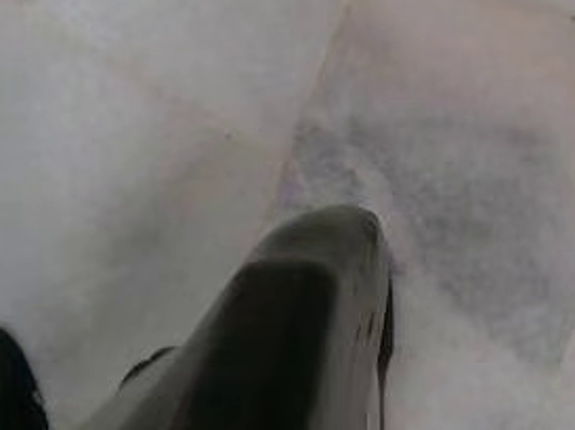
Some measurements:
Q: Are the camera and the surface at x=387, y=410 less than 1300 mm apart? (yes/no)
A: Yes
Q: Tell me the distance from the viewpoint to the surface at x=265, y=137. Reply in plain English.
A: It's about 658 mm away.
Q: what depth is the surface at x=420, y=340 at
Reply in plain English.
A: 649 mm or so.
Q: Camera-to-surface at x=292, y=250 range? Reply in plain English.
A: Approximately 80 mm.
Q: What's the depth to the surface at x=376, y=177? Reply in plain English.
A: Roughly 646 mm from the viewpoint.
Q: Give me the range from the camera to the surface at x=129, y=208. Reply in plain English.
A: 680 mm from the camera.
